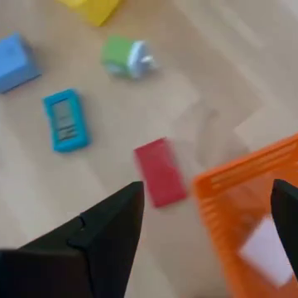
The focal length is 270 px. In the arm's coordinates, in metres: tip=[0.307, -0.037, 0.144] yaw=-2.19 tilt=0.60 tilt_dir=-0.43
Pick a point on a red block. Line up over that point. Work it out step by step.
Red block: pixel (161, 171)
Where the gripper would land: (218, 203)
Error right in the image ≈ -0.052 m
Error up in the image ≈ 0.032 m
Image right, in the arm's axes = (cos(yaw), sin(yaw)) = (cos(-2.19), sin(-2.19)) = (-0.580, -0.814)
Image up, in the arm's axes = (-sin(yaw), cos(yaw)) = (0.814, -0.580)
Move = error right * image right + error up * image up = -0.052 * (-0.580, -0.814) + 0.032 * (0.814, -0.580) = (0.056, 0.024) m
Target = tip + move = (0.307, -0.037) + (0.056, 0.024) = (0.363, -0.013) m
Distance to move = sqrt(0.056^2 + 0.024^2) = 0.061 m
Lined up already (within 0.02 m)? 0.061 >= 0.02, so no
